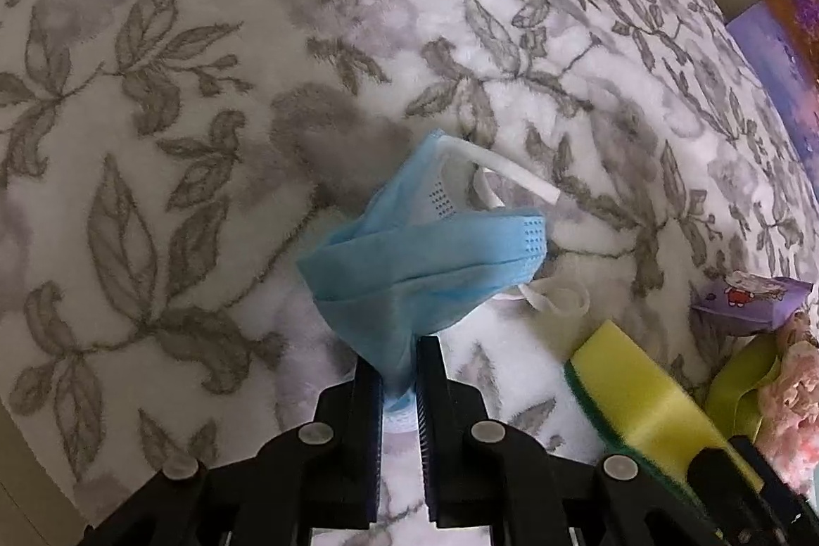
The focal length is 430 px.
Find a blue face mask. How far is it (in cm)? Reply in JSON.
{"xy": [404, 271], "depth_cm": 10.4}
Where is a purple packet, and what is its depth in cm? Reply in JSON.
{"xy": [740, 303], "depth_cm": 17.9}
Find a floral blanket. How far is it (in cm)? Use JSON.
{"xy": [174, 39], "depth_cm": 15.0}
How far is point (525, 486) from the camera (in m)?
0.061
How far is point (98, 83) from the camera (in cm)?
13.6
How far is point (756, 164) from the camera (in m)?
0.284
